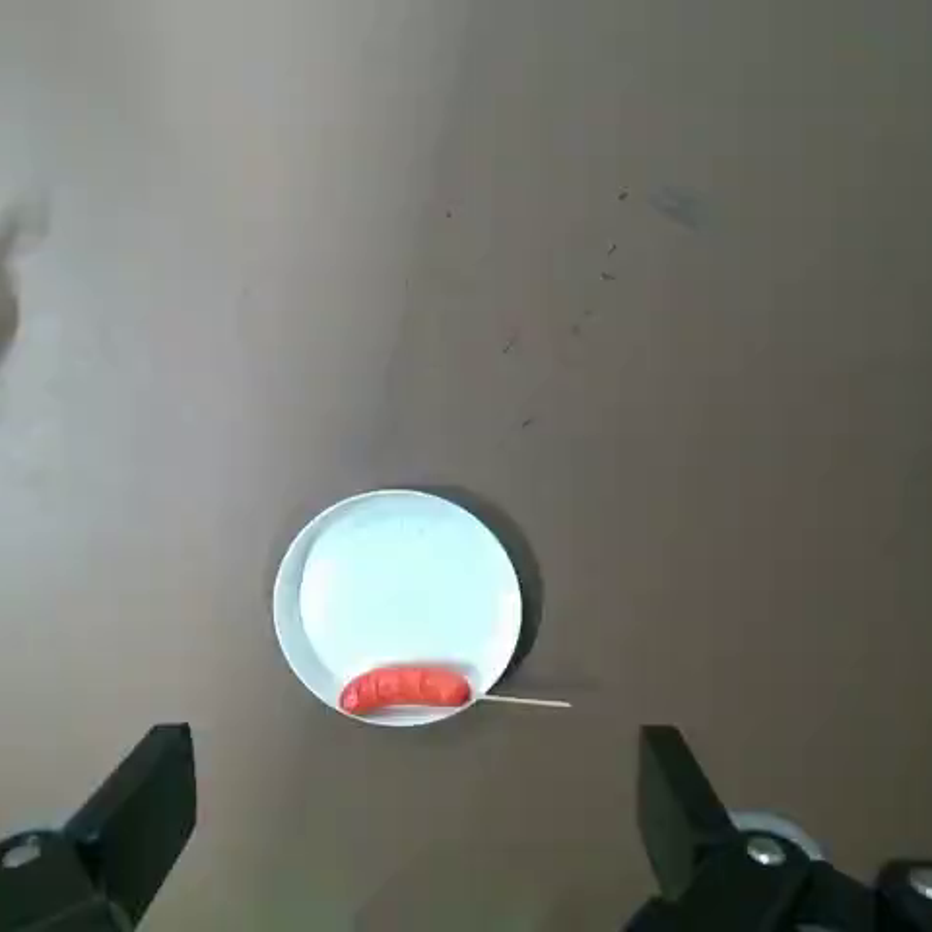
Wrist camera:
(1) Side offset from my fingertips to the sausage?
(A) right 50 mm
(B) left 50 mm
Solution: (B)
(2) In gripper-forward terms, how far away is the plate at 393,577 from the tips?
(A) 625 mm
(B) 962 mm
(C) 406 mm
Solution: (C)
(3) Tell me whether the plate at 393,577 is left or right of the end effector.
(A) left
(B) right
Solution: (A)
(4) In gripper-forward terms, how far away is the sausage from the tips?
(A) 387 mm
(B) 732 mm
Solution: (A)
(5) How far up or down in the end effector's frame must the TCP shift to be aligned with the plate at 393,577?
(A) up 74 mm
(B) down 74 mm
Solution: (B)
